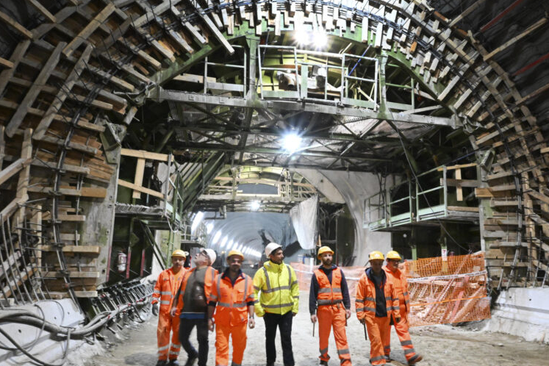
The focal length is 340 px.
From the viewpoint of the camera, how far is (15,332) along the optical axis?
12.5ft

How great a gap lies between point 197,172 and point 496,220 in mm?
10051

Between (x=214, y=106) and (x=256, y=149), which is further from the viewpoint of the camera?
(x=256, y=149)

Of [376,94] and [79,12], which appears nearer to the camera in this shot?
[79,12]

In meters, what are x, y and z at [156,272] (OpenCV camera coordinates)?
(-3.77, 2.96, 10.99)

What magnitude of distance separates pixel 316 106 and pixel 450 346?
19.4 ft

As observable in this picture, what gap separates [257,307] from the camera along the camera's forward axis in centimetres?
454

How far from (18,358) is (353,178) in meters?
13.5

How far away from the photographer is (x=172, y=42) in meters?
7.92

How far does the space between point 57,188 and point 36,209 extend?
0.47m

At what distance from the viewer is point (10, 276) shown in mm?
4989

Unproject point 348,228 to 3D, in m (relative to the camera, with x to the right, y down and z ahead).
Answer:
(4.06, 2.53, 18.01)

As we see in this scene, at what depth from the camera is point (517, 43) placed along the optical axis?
8130 mm

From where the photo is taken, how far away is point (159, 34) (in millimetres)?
7649

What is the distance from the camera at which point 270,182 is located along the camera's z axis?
19.5 meters

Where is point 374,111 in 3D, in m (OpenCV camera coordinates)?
(2.55, -1.74, 8.73)

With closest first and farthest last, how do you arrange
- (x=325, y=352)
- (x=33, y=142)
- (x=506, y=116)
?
(x=325, y=352) < (x=33, y=142) < (x=506, y=116)

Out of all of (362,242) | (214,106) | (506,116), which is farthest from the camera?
(362,242)

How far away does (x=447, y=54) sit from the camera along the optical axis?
8.87m

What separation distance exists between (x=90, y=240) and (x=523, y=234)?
9292 mm

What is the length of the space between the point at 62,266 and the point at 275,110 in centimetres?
655

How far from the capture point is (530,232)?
7513 millimetres

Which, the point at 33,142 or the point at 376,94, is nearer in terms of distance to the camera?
the point at 33,142
